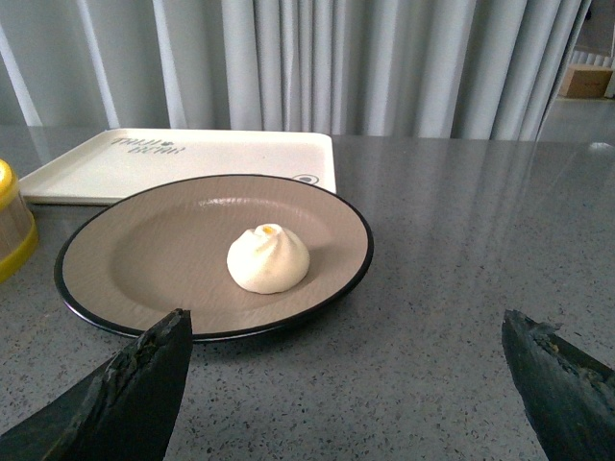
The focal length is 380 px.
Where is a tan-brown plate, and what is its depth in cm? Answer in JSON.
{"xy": [148, 258], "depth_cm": 29.9}
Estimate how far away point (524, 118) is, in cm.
67.9
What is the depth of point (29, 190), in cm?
46.3
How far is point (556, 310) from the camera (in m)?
0.29
